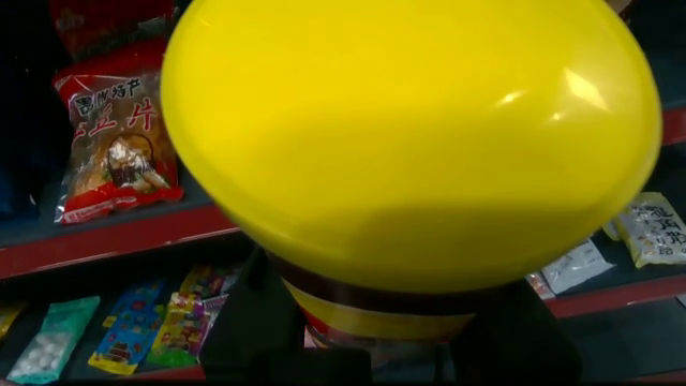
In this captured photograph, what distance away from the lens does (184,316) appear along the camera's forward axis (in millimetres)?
768

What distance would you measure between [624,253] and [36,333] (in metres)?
1.351

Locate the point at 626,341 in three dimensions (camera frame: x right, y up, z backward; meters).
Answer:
(0.770, -0.394, -0.937)

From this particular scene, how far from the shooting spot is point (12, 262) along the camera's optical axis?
45.6 cm

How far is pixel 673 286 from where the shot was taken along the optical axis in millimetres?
673

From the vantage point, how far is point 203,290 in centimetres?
81.9

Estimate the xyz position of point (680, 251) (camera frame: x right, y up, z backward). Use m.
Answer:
(0.668, -0.109, -0.685)

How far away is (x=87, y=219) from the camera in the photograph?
46.0cm

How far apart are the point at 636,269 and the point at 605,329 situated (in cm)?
38.1

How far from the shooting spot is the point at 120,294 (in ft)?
2.804

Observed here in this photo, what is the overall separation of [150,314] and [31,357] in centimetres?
25.8

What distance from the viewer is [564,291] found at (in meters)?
0.675

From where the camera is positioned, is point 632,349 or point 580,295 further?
point 632,349

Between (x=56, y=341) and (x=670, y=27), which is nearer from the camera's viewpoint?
(x=670, y=27)

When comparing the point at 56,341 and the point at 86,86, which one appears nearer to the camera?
the point at 86,86

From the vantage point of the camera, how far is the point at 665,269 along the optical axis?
2.238 feet

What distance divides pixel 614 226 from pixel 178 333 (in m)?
0.956
